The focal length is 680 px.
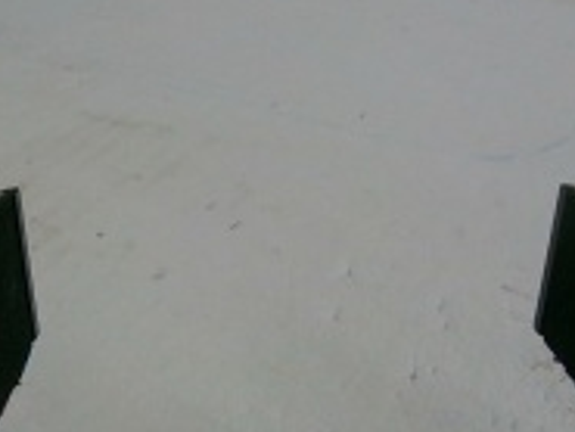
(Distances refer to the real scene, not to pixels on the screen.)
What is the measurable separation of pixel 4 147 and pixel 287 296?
149 millimetres

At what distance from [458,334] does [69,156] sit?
0.164 m

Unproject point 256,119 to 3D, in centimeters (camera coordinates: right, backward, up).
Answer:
(-1.3, -28.2, 3.9)

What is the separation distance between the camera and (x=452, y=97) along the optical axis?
292 mm

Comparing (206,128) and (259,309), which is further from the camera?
(206,128)

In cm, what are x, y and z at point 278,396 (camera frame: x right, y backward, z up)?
(-0.2, -16.2, -4.4)

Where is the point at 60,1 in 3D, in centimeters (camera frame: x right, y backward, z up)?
(-14.5, -43.0, 13.7)

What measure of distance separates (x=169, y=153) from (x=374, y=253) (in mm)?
97

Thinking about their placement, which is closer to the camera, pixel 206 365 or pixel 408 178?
pixel 206 365

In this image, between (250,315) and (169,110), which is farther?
(169,110)

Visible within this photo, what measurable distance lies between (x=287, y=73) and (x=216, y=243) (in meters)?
0.132

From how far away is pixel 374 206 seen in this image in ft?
0.745

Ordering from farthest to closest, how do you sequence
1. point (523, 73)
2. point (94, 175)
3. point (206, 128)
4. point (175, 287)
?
point (523, 73) > point (206, 128) > point (94, 175) > point (175, 287)

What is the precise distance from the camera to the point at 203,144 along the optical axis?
0.877 ft

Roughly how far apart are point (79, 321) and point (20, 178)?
8.9cm

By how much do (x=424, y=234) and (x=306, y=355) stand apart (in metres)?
0.064

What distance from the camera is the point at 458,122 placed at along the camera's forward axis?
0.897 feet

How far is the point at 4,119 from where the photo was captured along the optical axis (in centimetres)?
29.2

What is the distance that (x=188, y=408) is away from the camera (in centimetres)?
15.9

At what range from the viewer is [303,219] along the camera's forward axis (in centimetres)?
22.3

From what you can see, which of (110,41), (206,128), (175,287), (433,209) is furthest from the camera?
(110,41)

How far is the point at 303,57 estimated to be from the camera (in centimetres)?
33.5

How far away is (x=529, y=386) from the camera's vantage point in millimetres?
164
